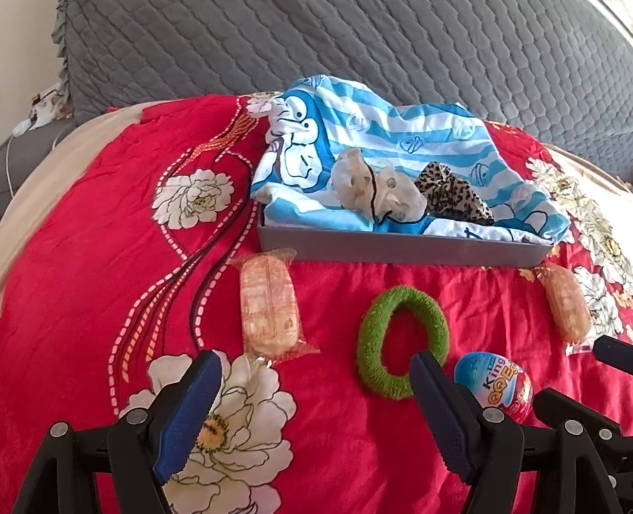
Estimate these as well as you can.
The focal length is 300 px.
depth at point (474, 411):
0.07 metres.
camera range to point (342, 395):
0.18 metres.
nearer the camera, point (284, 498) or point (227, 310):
Point (284, 498).
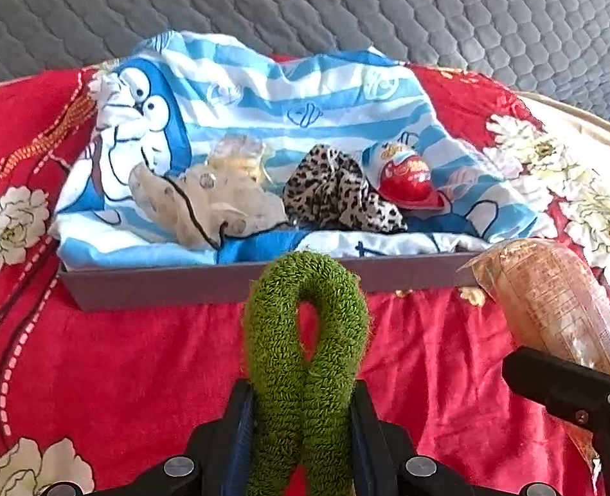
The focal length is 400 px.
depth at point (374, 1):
0.53 metres.
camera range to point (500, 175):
0.26 metres.
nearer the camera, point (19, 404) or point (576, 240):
Point (19, 404).
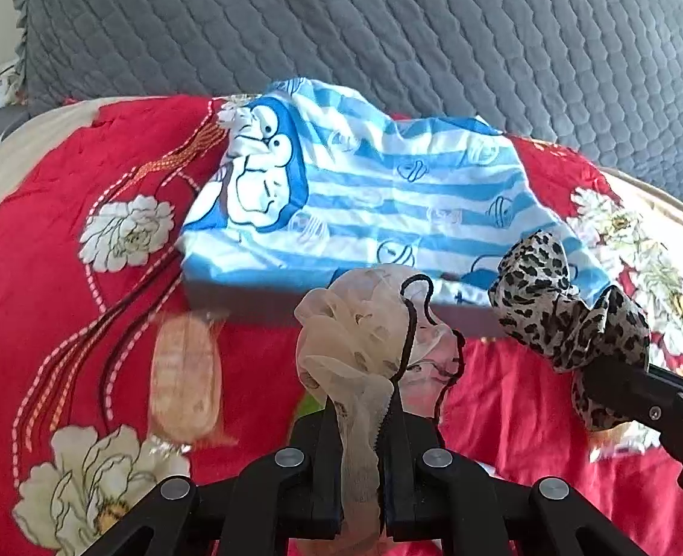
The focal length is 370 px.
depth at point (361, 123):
0.34 metres.
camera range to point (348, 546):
0.08 metres.
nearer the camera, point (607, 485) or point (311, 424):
Point (311, 424).
